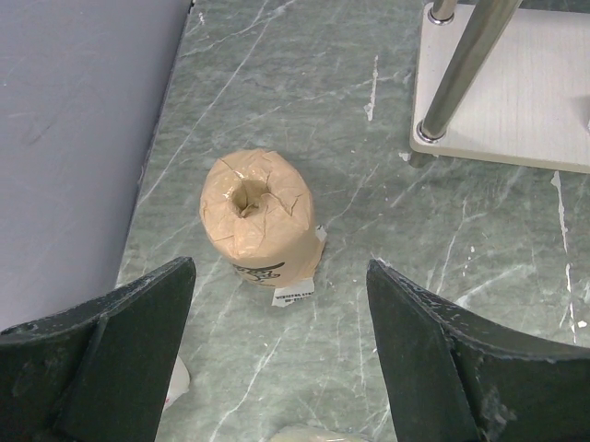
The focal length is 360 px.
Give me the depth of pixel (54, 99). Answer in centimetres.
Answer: 33.5
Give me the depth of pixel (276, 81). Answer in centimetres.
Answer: 49.1
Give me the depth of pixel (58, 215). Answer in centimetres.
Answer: 35.3
